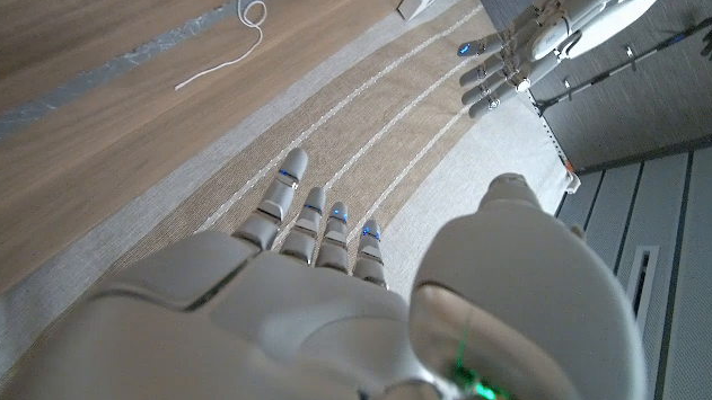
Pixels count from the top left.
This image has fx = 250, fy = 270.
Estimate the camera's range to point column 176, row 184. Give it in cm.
40.4 cm.
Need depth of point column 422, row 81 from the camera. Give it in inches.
It's roughly 27.7 in from the lens.
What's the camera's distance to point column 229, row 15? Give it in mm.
It's 255 mm away.
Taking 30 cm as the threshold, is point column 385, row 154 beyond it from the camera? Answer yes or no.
Yes.
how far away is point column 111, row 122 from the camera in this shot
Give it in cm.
Estimated at 24.0 cm.
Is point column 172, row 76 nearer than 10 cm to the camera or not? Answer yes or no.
No.
